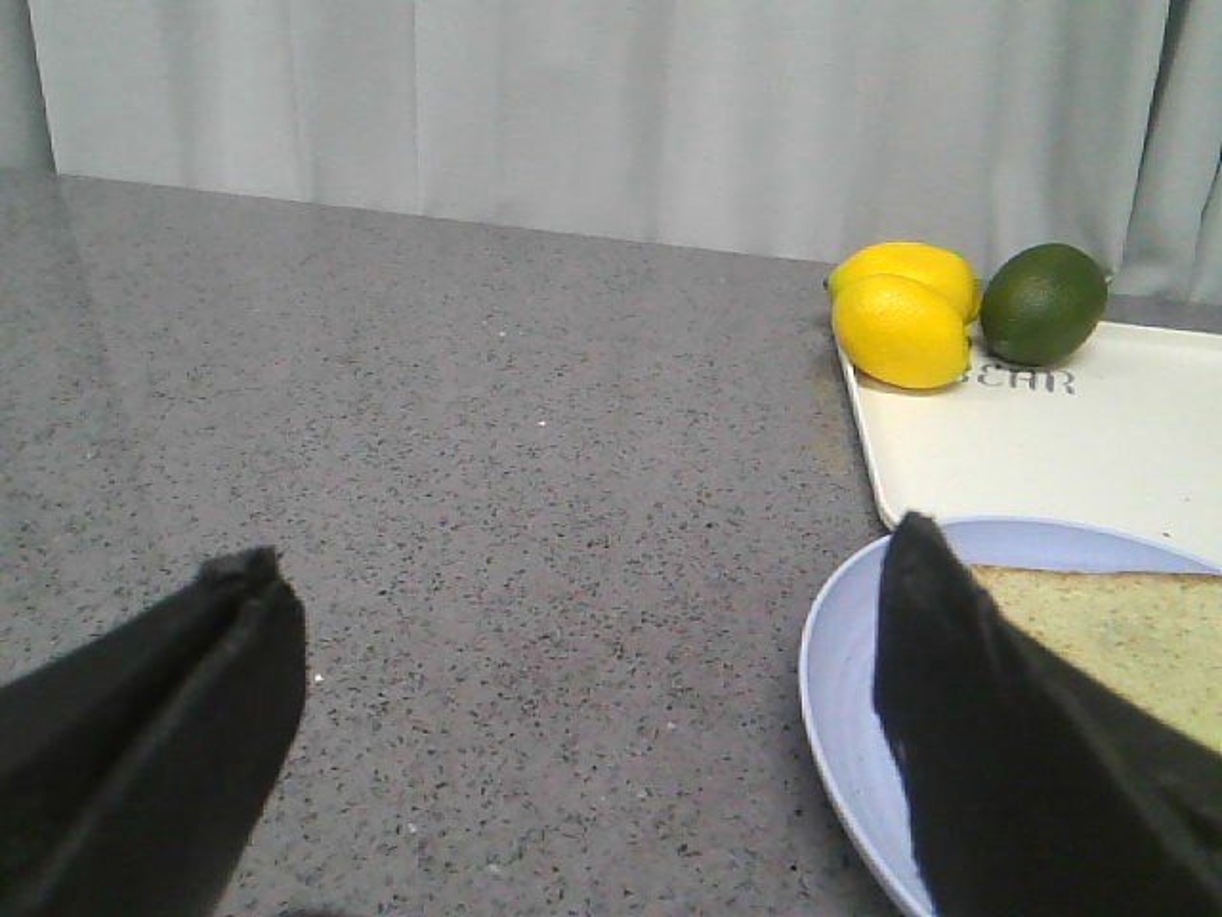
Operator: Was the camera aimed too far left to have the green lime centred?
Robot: yes
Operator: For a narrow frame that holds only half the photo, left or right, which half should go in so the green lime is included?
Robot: right
